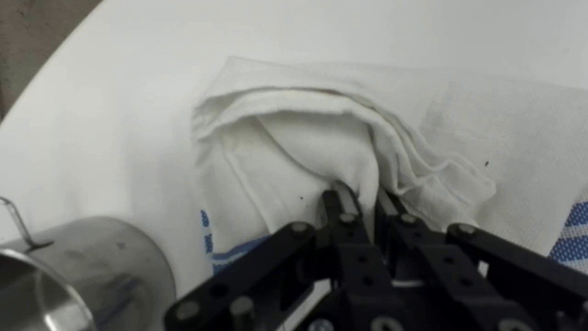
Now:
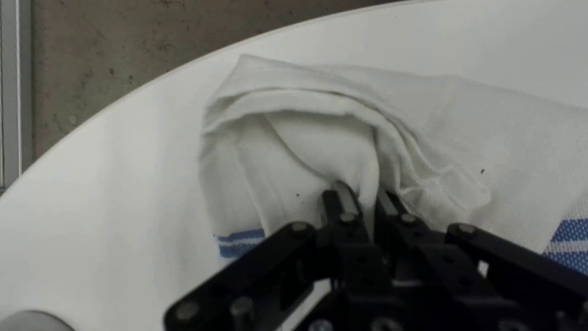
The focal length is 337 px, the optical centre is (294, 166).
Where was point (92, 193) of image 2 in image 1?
[123, 89]
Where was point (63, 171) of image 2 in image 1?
[85, 70]
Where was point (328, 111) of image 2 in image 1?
moved
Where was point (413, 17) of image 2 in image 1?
out of view
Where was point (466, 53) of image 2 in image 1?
out of view
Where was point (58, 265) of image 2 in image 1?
[92, 184]
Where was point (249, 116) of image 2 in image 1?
moved
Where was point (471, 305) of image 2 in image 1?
on the gripper
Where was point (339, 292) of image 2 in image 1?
on the gripper
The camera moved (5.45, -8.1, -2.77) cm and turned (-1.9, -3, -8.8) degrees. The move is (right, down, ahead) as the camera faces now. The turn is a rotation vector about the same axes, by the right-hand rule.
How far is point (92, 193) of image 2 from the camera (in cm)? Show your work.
In image 1: (123, 89)
Lens distortion: small
Corrected for the turn = (123, 89) rotated by (1.9, 3, 8.8) degrees = (157, 56)
Disparity in y = 56 - 193 = -137 px
Pixels from centre = 56 - 166 = -110 px
Depth = (focal length · move down - pixels from centre · move ahead) / disparity = (337 · (-8.1) - (-110) · (-2.77)) / (-137) = (-2729.7 - 304.7) / (-137) = -3034.4 / (-137) = 22.1 cm
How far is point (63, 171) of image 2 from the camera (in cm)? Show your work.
In image 1: (85, 70)
Lens distortion: small
Corrected for the turn = (85, 70) rotated by (1.9, 3, 8.8) degrees = (124, 32)
Disparity in y = 32 - 171 = -139 px
Pixels from centre = 32 - 166 = -134 px
Depth = (focal length · move down - pixels from centre · move ahead) / disparity = (337 · (-8.1) - (-134) · (-2.77)) / (-139) = (-2729.7 - 371.18) / (-139) = -3100.88 / (-139) = 22.3 cm
